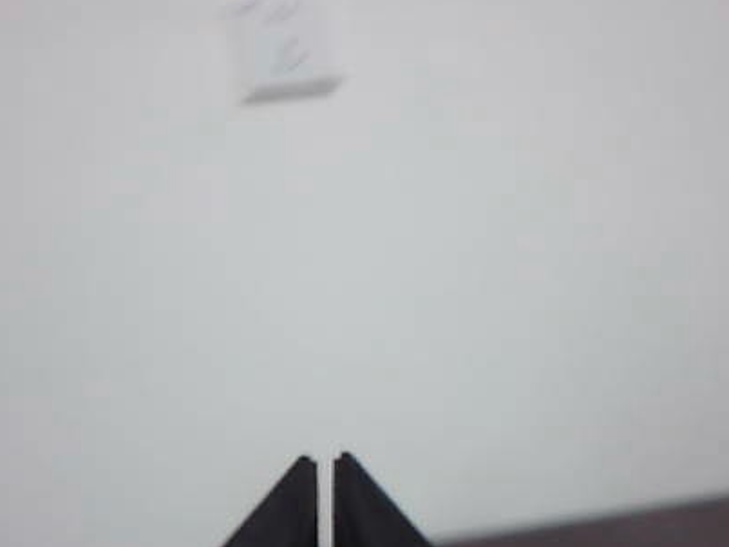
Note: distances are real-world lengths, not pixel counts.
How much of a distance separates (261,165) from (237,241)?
0.239 feet

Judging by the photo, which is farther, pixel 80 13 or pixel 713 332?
pixel 713 332

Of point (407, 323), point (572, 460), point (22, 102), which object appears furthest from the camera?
point (572, 460)

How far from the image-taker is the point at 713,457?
0.860 metres

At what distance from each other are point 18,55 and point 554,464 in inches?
24.81

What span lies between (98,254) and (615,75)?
51.3 cm

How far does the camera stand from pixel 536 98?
0.790 metres

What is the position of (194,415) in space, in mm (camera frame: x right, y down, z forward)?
(-158, 132, 755)

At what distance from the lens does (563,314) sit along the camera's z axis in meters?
0.810

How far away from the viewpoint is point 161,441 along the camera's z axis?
29.63 inches

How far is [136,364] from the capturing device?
2.426ft

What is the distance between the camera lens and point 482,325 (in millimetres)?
796

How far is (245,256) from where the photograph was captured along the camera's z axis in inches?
29.55

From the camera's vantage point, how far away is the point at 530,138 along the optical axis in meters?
0.791

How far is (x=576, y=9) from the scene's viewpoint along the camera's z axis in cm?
78.9

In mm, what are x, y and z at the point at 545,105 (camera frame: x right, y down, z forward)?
(171, -159, 791)

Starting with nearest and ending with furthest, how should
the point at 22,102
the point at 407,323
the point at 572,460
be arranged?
1. the point at 22,102
2. the point at 407,323
3. the point at 572,460

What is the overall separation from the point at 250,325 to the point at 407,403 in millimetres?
170

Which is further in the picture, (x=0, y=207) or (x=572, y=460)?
(x=572, y=460)

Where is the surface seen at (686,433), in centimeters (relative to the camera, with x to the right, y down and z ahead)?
(32.6, 16.3, 85.1)

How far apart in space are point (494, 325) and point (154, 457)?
1.132ft

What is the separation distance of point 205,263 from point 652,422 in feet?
1.551
